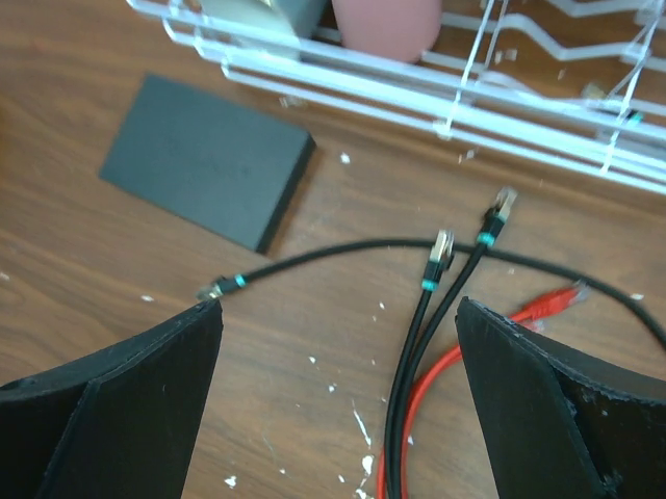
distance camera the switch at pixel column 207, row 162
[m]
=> It's about 0.322 meters away.
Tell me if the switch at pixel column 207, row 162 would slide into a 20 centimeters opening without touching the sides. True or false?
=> True
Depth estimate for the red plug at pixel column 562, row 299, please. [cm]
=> Roughly 27.5 centimeters.
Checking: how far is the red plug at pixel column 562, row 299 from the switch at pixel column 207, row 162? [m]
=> About 0.279 meters, straight-line.
